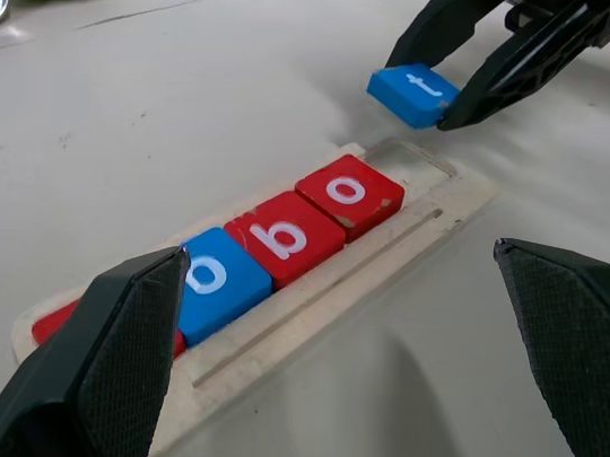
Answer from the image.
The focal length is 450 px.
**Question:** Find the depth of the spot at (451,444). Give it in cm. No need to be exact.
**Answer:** 12

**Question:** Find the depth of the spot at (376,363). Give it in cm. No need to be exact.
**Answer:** 13

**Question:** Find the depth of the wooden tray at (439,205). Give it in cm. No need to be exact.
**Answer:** 18

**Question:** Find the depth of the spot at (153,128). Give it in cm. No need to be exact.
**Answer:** 20

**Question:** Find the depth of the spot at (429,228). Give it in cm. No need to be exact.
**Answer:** 17

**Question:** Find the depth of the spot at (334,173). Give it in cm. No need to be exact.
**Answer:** 17

